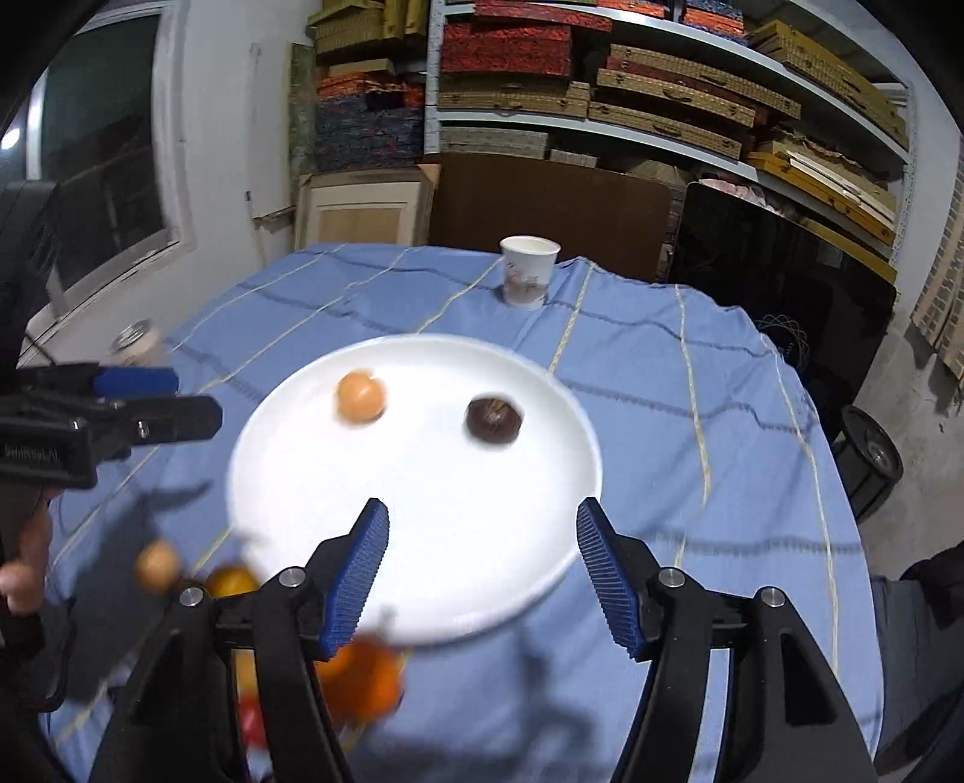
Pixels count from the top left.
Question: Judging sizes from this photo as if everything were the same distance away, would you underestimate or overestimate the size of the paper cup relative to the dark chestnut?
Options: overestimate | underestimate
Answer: underestimate

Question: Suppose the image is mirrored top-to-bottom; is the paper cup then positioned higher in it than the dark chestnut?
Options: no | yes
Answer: no

